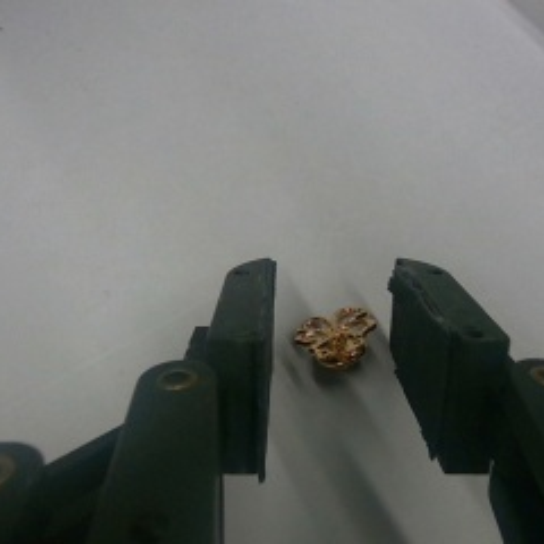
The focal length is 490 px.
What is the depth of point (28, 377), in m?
0.110
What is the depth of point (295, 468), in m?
0.104
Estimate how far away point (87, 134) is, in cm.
13.6
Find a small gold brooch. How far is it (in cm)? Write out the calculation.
Pixel: (334, 338)
Opposite edges: (316, 359), (362, 308)
Size in pixels = sqrt((362 - 316)^2 + (359 - 308)^2) = 69 px
Real size ≈ 1.6 cm
Distance = focal length * real size / size in pixels = 490 * 1.6 / 69 = 11.4 cm
